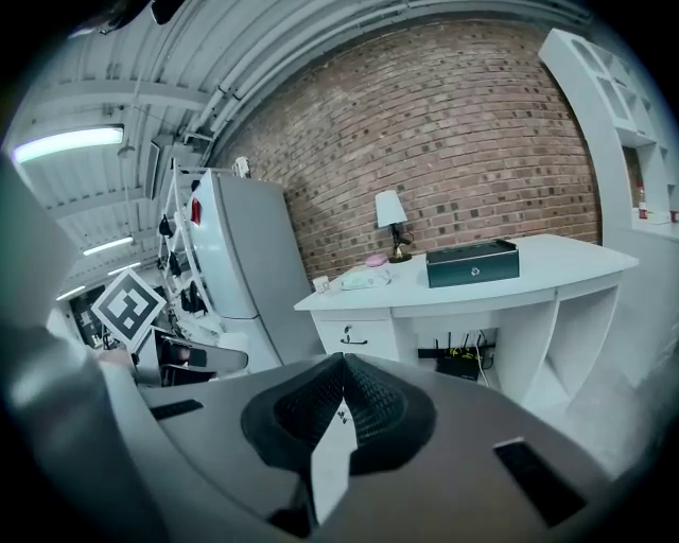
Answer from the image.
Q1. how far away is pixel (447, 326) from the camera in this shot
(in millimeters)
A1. 813 mm

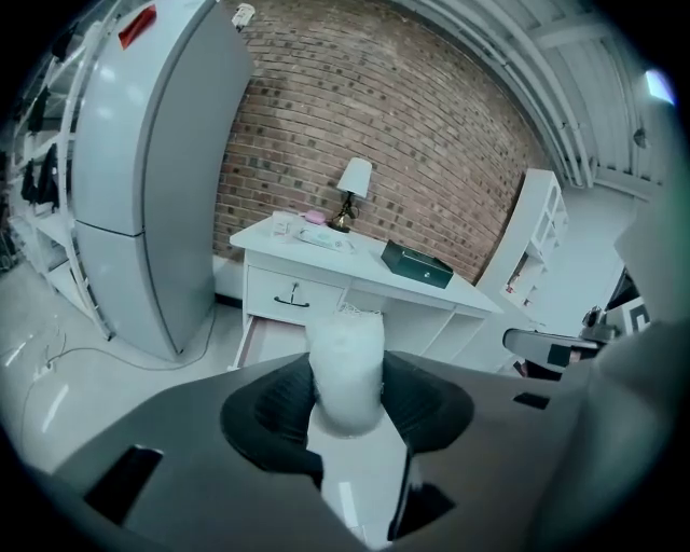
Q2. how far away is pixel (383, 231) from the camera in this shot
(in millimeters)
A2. 1059 mm

